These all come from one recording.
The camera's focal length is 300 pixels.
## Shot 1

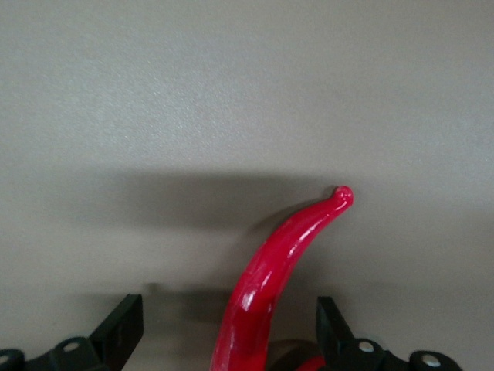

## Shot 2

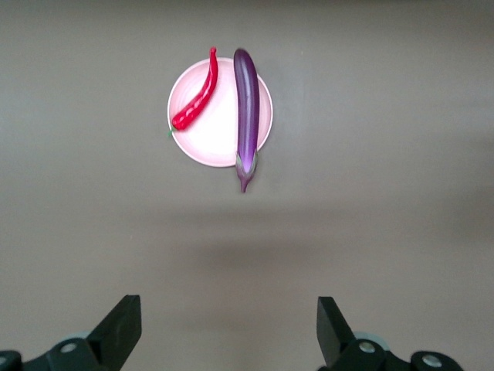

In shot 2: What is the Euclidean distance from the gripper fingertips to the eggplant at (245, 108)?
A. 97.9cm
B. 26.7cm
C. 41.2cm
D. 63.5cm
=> C
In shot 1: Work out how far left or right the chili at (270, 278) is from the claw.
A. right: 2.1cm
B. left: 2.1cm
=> A
